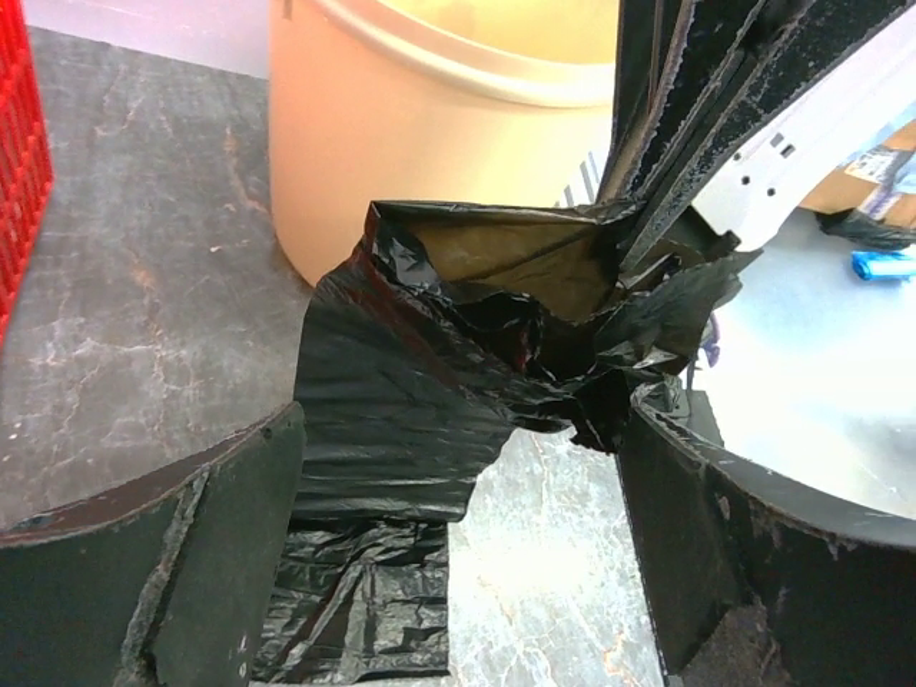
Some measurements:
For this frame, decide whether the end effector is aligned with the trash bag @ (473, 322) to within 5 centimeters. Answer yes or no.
yes
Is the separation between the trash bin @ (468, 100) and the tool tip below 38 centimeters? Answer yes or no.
yes
